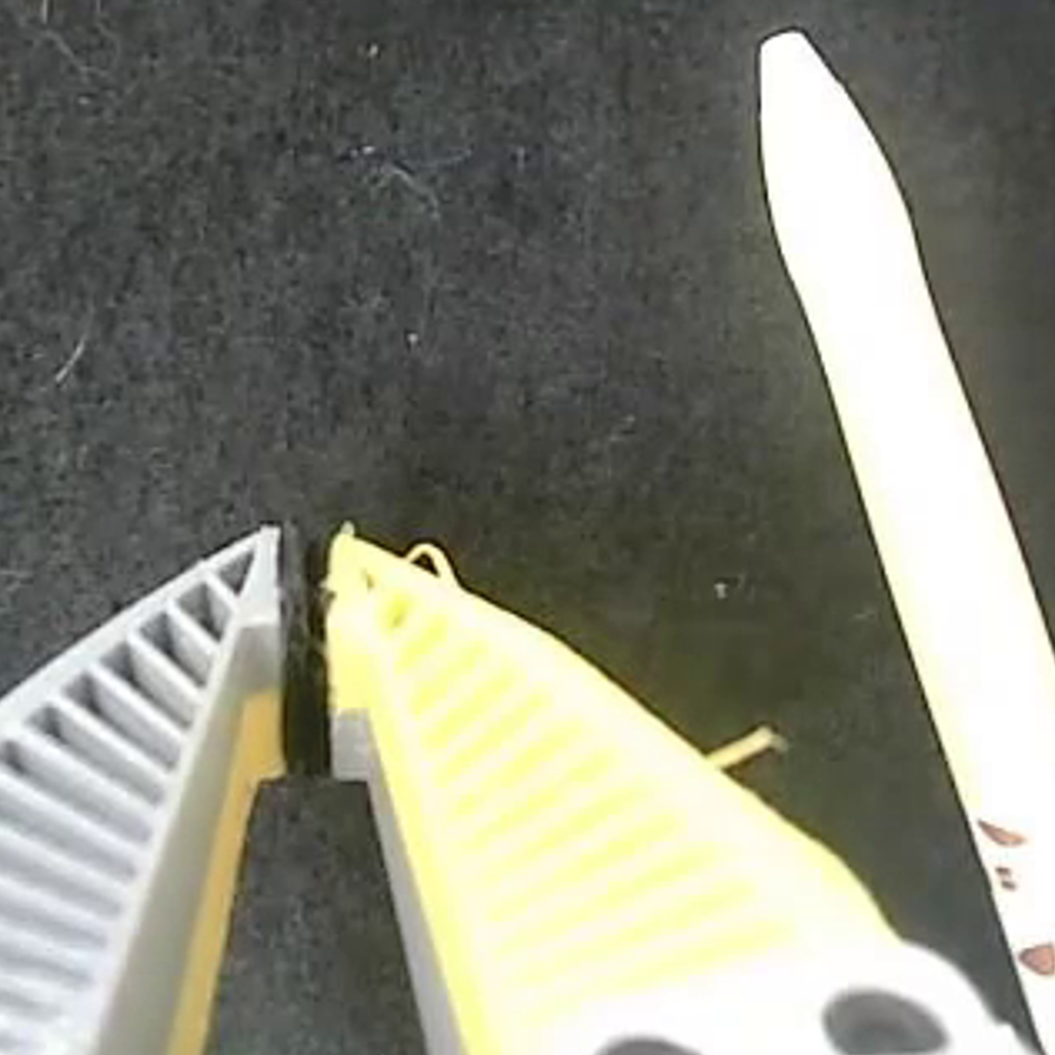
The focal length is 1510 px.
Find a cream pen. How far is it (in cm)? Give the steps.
Pixel: (919, 502)
Edge pixels: (900, 614), (1027, 573)
Apparent size = sqrt((1027 - 900)**2 + (614 - 573)**2) = 133 px
Actual size ~ 1.3 cm
Distance from the camera = focal length * actual size / apparent size = 1510 * 1.3 / 133 = 14.8 cm
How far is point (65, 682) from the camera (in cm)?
11.0
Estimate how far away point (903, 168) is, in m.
0.172
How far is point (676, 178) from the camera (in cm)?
17.4
